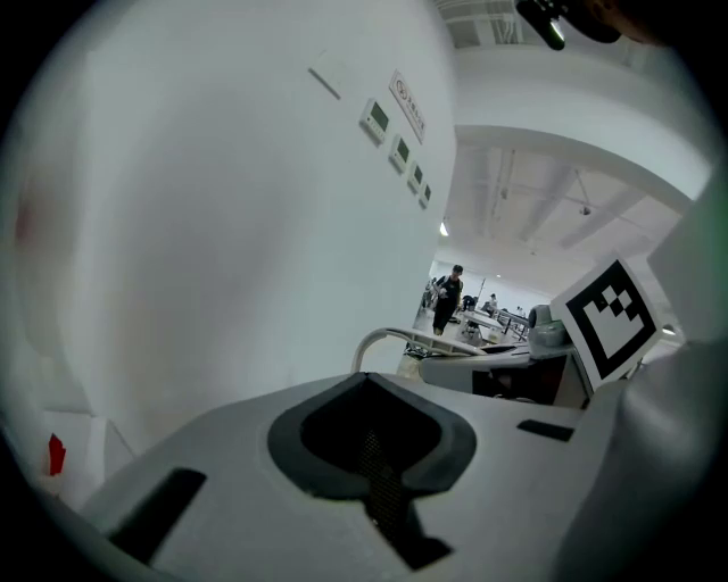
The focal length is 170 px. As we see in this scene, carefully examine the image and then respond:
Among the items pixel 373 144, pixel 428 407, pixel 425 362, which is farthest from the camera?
pixel 373 144

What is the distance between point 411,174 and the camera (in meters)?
0.508

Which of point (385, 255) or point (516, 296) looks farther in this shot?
point (516, 296)

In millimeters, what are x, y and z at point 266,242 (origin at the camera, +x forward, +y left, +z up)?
(239, 146, 72)

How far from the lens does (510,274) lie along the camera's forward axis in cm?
387.5

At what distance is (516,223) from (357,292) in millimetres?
4720

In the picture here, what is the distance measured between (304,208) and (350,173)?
5.58 inches

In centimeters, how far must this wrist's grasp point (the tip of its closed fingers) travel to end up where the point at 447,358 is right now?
7.3

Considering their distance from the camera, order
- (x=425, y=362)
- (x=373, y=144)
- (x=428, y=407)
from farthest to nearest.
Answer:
(x=373, y=144) → (x=425, y=362) → (x=428, y=407)

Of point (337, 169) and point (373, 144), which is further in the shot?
point (373, 144)

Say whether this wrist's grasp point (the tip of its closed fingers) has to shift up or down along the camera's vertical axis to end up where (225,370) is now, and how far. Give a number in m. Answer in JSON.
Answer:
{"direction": "down", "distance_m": 0.081}

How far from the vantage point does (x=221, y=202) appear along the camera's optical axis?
0.170 meters

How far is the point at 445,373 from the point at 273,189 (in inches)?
12.35

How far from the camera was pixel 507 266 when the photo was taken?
152.43 inches

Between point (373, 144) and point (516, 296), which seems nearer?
point (373, 144)

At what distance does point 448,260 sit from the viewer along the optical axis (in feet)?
15.656

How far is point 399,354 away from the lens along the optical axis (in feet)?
3.275

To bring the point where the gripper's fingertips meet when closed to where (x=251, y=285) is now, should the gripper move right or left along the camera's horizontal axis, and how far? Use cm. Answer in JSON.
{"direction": "left", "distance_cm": 17.8}

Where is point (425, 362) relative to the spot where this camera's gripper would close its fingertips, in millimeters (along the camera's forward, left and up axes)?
(38, -52, -15)

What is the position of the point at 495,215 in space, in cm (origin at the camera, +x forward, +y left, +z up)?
(323.0, -310.0, 172.9)

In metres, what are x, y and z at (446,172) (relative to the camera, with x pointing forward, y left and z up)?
(0.817, -0.484, 0.676)

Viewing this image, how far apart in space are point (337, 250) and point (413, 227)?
0.414 meters

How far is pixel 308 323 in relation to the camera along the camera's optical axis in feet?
1.170

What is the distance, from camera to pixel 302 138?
21.8cm

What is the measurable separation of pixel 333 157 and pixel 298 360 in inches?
17.04

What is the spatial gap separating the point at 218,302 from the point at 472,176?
3.776 metres

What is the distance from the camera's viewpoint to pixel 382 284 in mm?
572
